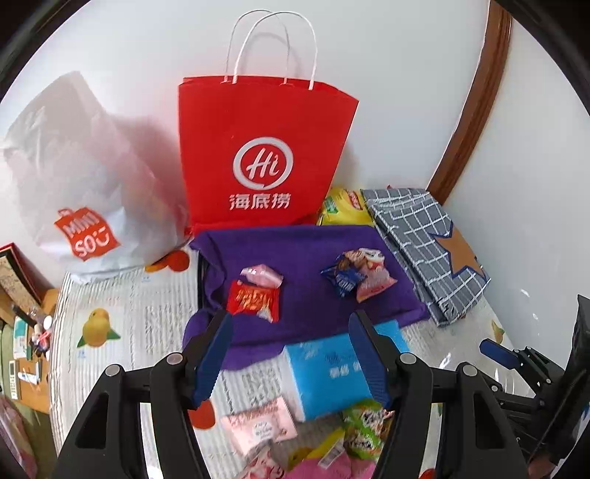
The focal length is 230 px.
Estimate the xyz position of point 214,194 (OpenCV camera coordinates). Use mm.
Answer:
(-114, -91, 313)

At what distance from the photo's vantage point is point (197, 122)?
22.1 cm

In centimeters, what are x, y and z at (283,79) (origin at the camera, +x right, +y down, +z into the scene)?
(-1.2, -27.4, 27.4)

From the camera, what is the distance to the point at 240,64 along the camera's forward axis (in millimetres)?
250

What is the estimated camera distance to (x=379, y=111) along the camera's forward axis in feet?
1.258

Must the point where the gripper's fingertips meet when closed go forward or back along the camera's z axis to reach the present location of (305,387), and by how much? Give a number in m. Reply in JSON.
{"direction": "forward", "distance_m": 0.070}

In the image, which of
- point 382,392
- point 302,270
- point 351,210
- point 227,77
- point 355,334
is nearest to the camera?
point 382,392

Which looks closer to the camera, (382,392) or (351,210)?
(382,392)

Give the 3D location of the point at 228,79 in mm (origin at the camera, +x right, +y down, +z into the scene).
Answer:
(-94, -261, 250)

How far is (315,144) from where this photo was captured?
29.0 cm

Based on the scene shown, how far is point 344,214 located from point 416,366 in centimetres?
40.4

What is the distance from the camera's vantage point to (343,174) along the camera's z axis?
492mm

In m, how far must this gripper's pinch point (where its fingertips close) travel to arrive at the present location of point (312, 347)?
0.121

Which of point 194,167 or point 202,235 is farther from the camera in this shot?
point 202,235

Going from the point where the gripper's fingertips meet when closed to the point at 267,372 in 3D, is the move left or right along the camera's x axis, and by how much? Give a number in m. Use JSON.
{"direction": "left", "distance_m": 0.029}

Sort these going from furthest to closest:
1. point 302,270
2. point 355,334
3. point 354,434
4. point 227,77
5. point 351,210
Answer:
point 351,210 > point 302,270 > point 227,77 > point 354,434 > point 355,334

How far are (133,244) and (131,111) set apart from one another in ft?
0.710

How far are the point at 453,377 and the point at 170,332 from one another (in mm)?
310

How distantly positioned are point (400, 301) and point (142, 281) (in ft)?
1.394

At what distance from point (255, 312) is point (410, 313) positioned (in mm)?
232

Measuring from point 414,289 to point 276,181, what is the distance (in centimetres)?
28.7

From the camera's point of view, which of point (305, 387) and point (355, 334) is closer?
point (355, 334)

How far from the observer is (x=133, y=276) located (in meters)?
0.306

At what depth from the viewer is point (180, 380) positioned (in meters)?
0.065

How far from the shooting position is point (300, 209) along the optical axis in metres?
0.377

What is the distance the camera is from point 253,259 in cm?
37.4

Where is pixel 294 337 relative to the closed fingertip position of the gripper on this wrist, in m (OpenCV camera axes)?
(0.005, 0.075, 0.160)
